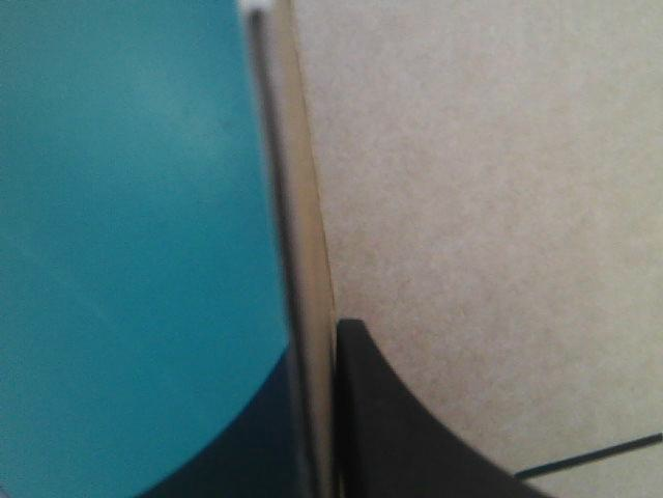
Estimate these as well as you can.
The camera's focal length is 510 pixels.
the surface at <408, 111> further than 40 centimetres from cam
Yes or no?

No.

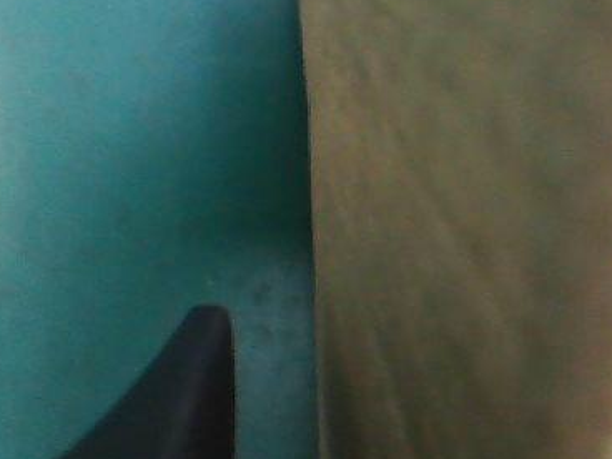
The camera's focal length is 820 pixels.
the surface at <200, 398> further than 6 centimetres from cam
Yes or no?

Yes.

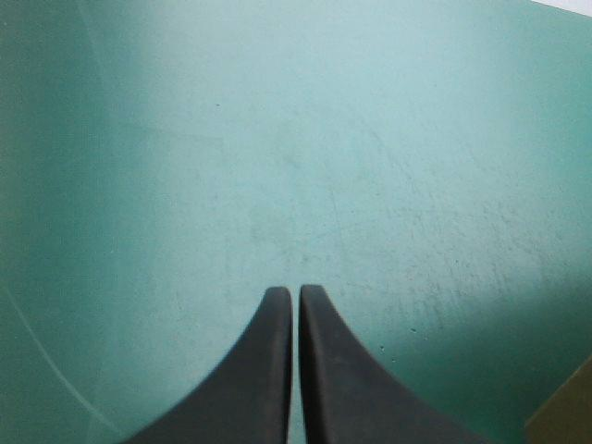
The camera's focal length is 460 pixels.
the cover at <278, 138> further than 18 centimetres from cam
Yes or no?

Yes.

